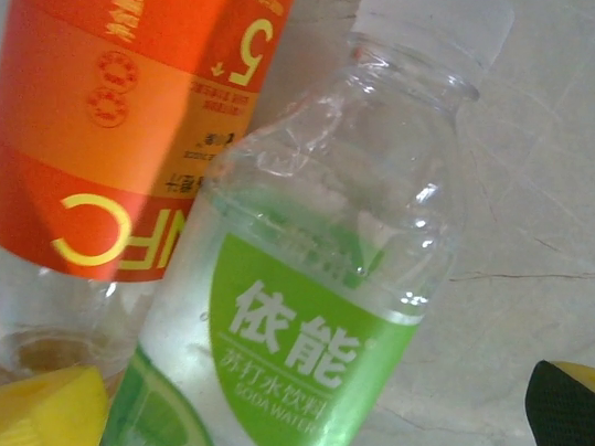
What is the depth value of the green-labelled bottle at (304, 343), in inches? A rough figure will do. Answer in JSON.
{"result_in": 3}
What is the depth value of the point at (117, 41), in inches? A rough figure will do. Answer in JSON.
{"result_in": 3}
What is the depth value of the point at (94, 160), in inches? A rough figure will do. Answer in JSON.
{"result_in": 3}
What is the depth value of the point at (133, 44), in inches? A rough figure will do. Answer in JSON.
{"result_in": 3}
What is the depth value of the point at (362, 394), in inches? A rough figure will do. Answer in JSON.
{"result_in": 3}
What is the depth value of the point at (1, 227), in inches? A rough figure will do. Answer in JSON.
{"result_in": 4}
